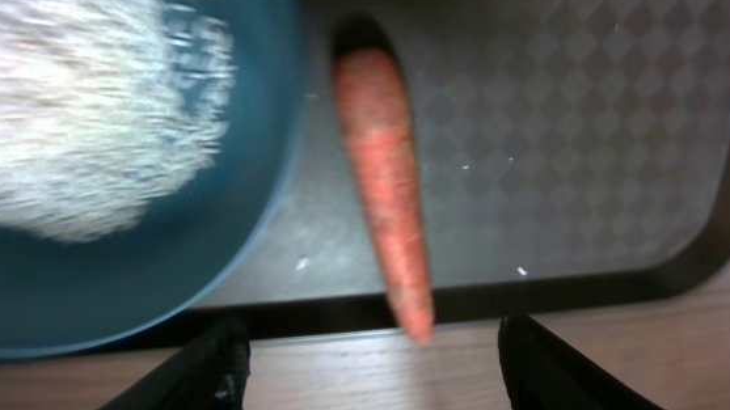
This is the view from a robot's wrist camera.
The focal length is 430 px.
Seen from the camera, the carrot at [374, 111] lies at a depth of 16 cm.
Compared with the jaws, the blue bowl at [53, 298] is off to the left.
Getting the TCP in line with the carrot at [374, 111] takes 0 cm to the right and 3 cm up.
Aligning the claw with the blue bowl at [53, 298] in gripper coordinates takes 13 cm to the left and 4 cm down.
